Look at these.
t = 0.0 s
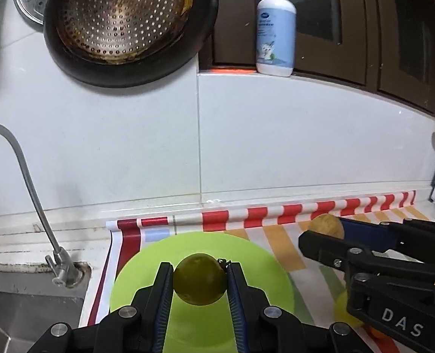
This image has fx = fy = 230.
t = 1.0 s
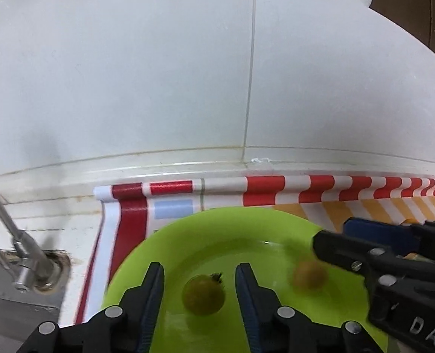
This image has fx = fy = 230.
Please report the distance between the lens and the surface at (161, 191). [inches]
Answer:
Approximately 8.7in
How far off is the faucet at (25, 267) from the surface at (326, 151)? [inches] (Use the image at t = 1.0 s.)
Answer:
Approximately 13.4in
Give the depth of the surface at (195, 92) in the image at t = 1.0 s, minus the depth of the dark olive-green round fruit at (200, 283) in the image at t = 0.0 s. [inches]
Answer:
3.8in
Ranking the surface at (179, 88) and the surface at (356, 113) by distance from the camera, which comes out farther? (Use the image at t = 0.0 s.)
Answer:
The surface at (356, 113)
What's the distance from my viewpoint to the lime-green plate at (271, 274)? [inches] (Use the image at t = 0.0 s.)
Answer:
Approximately 10.8in
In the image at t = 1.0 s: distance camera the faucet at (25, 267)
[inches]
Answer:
Approximately 5.5in
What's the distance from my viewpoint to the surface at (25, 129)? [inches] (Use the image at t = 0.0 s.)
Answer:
Approximately 10.3in
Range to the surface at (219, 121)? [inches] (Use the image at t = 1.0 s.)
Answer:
Approximately 8.7in
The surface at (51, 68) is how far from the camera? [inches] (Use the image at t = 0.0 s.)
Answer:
Approximately 9.4in
